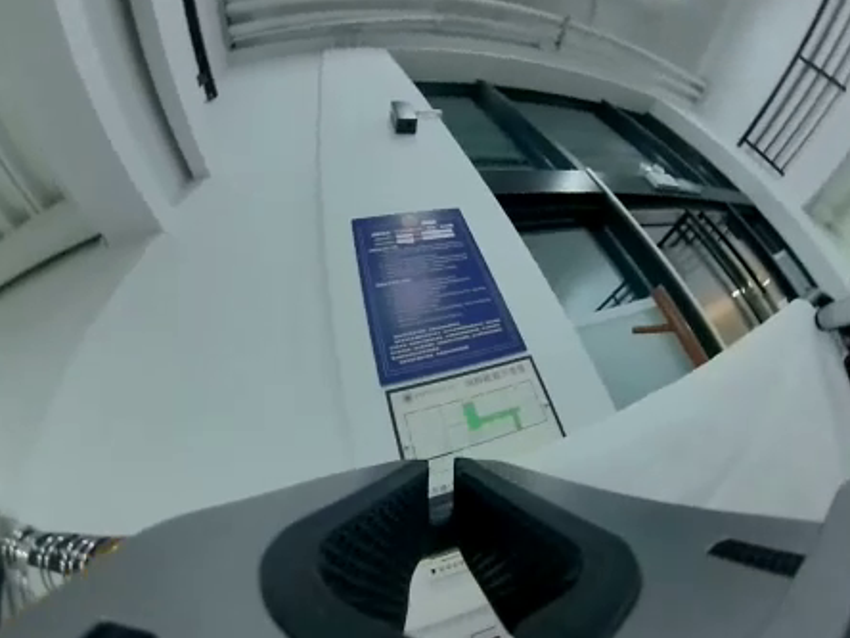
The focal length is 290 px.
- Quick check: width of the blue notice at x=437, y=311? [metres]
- 0.288 m.
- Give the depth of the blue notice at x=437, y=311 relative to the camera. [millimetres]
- 609 mm.
